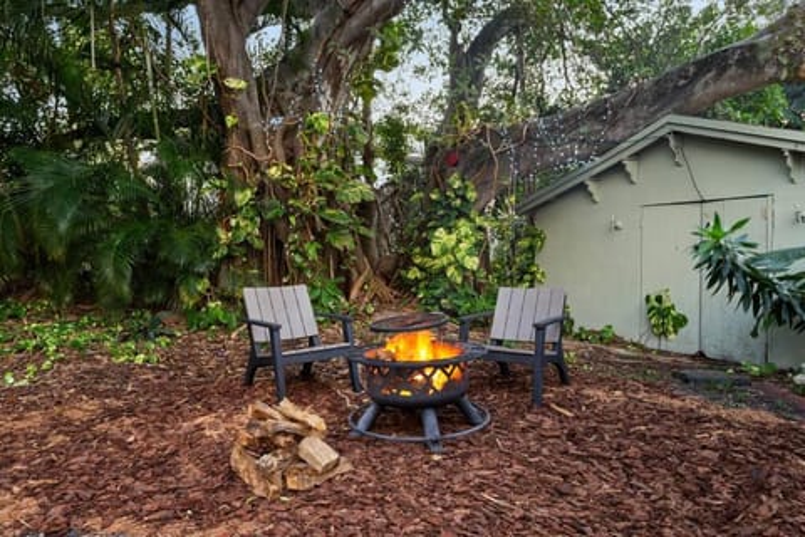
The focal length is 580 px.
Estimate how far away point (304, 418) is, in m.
2.893
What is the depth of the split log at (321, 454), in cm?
267.2
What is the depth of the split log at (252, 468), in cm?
260.6
